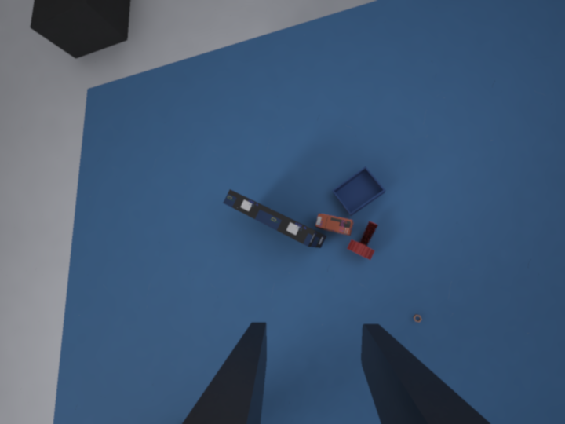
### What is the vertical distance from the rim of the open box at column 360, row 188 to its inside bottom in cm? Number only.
1.6

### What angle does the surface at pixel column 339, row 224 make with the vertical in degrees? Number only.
90

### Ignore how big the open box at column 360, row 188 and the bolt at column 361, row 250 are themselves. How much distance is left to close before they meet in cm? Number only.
2.5

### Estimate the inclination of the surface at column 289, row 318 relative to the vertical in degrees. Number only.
90

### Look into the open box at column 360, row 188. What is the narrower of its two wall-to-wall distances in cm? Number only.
4.6

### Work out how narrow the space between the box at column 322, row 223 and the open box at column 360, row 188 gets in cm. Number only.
0.9

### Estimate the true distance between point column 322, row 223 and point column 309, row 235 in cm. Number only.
7.5

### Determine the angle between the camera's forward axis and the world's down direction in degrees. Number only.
20

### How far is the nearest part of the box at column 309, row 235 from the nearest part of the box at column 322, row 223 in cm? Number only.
0.5

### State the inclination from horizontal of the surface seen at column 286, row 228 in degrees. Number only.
0

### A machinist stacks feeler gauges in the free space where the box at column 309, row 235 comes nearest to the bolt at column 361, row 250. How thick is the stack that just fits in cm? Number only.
3.9

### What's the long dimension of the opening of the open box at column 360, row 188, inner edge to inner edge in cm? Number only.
6.1

